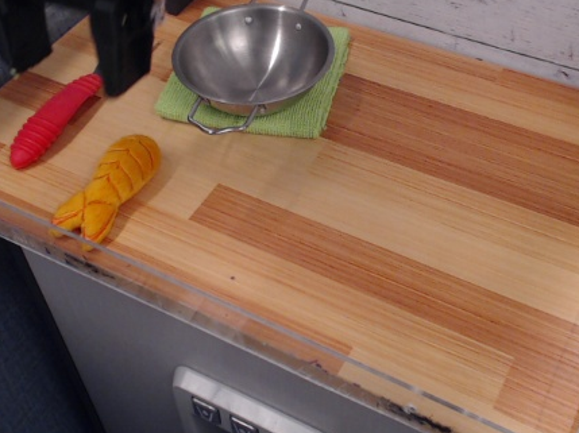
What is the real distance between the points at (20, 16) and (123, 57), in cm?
6.6
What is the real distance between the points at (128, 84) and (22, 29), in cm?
5.9
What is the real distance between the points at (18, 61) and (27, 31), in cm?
1.5
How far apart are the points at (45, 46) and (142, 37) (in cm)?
6.3
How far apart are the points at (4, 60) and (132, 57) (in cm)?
6.5
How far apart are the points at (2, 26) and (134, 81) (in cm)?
6.4
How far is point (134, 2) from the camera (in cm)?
34.8
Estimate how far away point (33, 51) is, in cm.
39.7
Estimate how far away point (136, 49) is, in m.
0.375
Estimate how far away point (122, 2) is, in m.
0.341
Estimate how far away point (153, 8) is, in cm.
34.5
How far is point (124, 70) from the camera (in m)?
0.360
